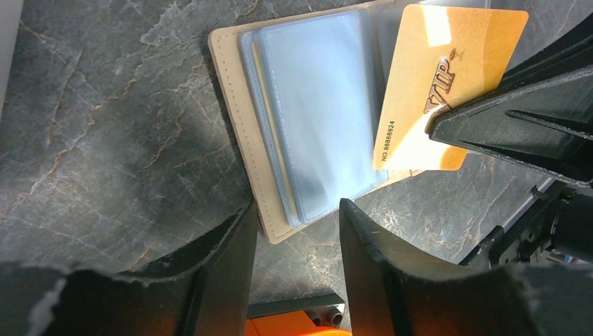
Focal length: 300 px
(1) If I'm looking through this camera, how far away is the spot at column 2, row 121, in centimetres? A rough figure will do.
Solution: 10 centimetres
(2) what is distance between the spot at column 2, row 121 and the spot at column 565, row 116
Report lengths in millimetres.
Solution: 231 millimetres
